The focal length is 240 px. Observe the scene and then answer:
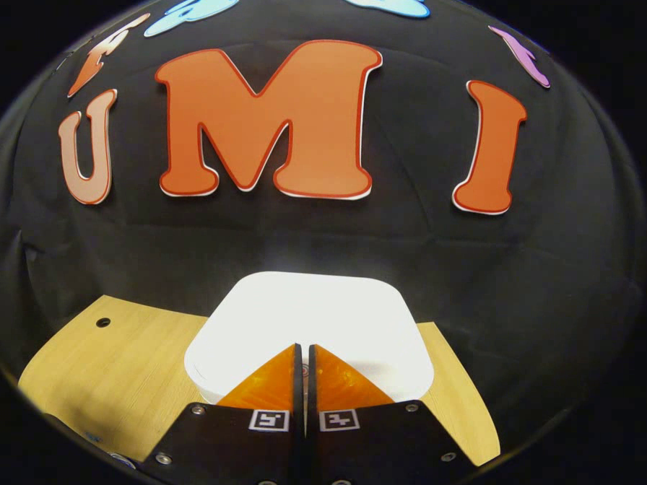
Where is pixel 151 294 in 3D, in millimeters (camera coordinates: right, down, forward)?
(-445, 154, 464)

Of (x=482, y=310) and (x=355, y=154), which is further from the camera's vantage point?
(x=482, y=310)

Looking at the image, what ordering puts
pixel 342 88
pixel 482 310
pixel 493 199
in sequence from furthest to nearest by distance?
pixel 482 310 → pixel 493 199 → pixel 342 88

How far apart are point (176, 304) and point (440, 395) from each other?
659 mm

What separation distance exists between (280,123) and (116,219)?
0.413 meters

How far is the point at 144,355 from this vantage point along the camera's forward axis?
0.365m

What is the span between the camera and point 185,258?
0.406m

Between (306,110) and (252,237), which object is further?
(252,237)

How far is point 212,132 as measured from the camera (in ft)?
0.928

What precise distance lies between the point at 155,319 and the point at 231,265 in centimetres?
34.8

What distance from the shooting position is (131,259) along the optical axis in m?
0.400

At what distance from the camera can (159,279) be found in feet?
1.430

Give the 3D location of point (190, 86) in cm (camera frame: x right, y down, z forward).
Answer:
(-20.0, -28.5, 23.7)

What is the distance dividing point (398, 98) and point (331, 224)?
0.837 feet

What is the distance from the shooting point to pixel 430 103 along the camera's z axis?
26.8 centimetres

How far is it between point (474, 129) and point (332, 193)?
11.18 inches

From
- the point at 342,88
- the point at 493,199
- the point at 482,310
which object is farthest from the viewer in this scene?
the point at 482,310

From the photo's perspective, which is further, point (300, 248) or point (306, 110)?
point (300, 248)

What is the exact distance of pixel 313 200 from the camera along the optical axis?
0.350m

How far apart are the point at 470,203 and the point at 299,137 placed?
313mm

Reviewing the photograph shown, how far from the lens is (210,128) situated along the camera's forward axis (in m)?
0.279

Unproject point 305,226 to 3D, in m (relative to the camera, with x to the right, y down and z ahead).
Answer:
(-0.028, -0.030, 0.372)

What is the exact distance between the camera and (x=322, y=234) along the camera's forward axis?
37.8cm
